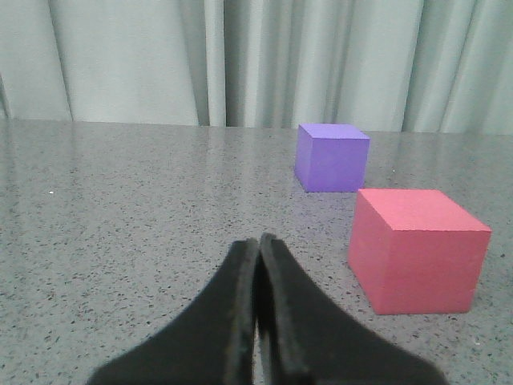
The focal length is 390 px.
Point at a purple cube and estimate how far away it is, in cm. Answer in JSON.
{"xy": [332, 151], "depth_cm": 39.9}
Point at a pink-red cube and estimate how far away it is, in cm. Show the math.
Pixel: (418, 248)
Edge pixels: (349, 250), (485, 254)
Size in pixels = √((485 − 349)² + (254 − 250)²) = 136 px
True size ≈ 8.5 cm
Depth = focal length × true size ÷ size in pixels = 390 × 8.5 ÷ 136 = 24.4 cm
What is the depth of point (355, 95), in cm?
68.0
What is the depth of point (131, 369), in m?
0.058
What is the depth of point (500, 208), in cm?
40.3
